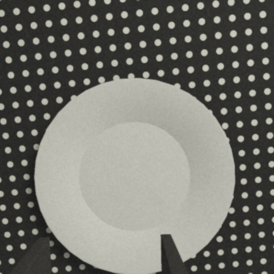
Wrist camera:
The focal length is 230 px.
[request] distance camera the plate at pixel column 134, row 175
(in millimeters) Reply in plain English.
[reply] The depth is 318 millimetres.
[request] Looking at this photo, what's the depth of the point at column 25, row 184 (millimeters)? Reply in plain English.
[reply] About 318 millimetres.
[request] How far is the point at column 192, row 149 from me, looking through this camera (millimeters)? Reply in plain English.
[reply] Somewhere near 315 millimetres.
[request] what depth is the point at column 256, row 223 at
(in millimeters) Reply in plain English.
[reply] The camera is 334 millimetres from the point at column 256, row 223.
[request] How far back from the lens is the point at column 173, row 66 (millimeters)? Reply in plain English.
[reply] 311 millimetres from the camera.
